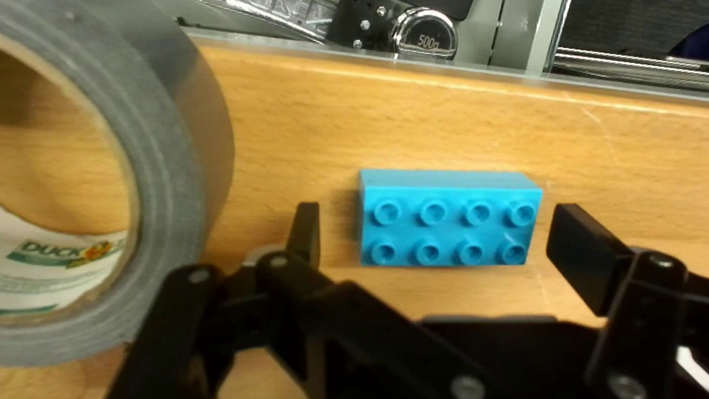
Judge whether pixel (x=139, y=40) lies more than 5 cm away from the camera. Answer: Yes
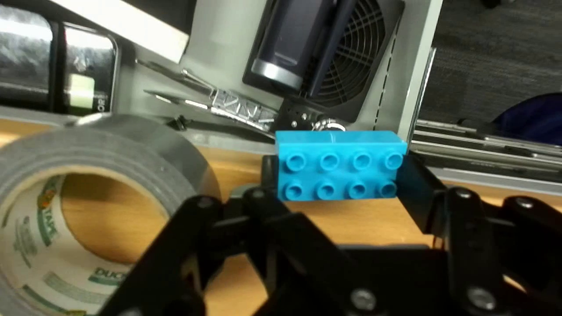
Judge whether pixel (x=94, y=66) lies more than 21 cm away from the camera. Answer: Yes
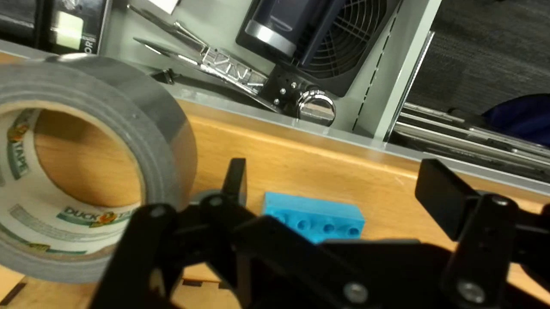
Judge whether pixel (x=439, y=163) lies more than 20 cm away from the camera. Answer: No
